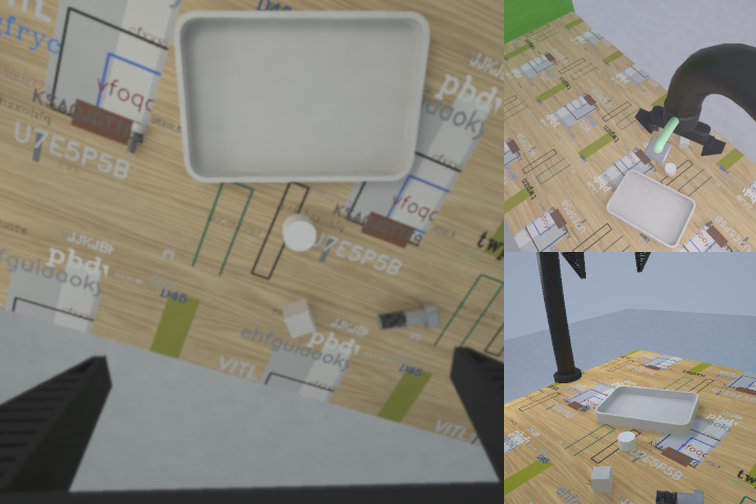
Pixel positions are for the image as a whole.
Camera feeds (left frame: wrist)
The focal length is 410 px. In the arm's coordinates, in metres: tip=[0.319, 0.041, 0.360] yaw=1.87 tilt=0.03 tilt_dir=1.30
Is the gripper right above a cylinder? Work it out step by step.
Cylinder: at (299, 232)
Spot straight below the gripper: (266, 158)
Error right in the picture: about 0.031 m
Error up in the picture: about -0.073 m
Picture right, in the arm's axes = (cos(yaw), sin(yaw)) = (cos(1.87), sin(1.87)) = (-0.295, 0.956)
Picture up, in the arm's axes = (-sin(yaw), cos(yaw)) = (-0.956, -0.295)
Move = error right * picture right + error up * picture up = 0.031 * (-0.295, 0.956) + (-0.073) * (-0.956, -0.295) = (0.061, 0.051) m
Target = tip + move = (0.319, 0.041) + (0.061, 0.051) = (0.380, 0.092) m
Distance to move = sqrt(0.061^2 + 0.051^2) = 0.080 m
Lined up (within 0.02 m)? 0.080 >= 0.02, so no
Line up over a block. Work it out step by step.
Block: at (299, 318)
Spot straight below the gripper: (266, 158)
Error right in the picture: about 0.030 m
Error up in the picture: about -0.175 m
Picture right, in the arm's axes = (cos(yaw), sin(yaw)) = (cos(1.87), sin(1.87)) = (-0.295, 0.956)
Picture up, in the arm's axes = (-sin(yaw), cos(yaw)) = (-0.956, -0.295)
Move = error right * picture right + error up * picture up = 0.030 * (-0.295, 0.956) + (-0.175) * (-0.956, -0.295) = (0.158, 0.080) m
Target = tip + move = (0.319, 0.041) + (0.158, 0.080) = (0.477, 0.121) m
Distance to move = sqrt(0.158^2 + 0.080^2) = 0.177 m
Lined up before the move (within 0.02 m)? 0.177 >= 0.02, so no
